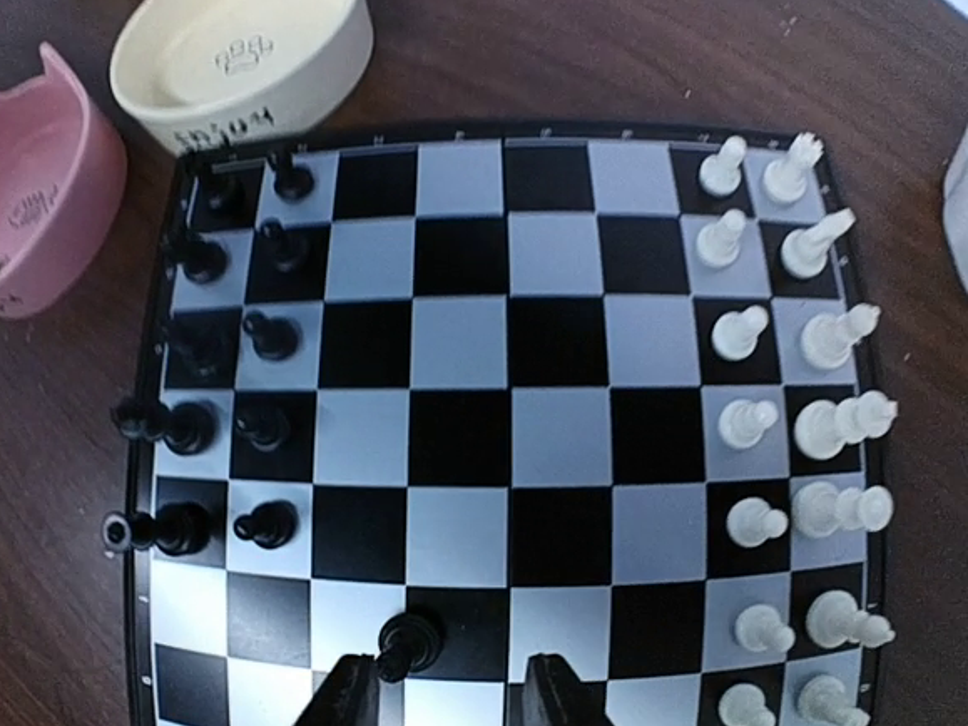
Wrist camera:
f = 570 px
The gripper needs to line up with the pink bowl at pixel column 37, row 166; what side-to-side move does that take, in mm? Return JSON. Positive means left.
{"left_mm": 225}
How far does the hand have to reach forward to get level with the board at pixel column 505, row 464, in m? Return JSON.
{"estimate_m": 0.089}
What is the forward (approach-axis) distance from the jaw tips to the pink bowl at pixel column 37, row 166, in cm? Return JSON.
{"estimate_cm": 20.7}
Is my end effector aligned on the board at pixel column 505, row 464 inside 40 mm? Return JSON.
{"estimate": true}
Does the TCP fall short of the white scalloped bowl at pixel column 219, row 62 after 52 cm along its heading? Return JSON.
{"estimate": false}
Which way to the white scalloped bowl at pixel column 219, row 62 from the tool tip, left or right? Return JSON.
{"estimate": "left"}
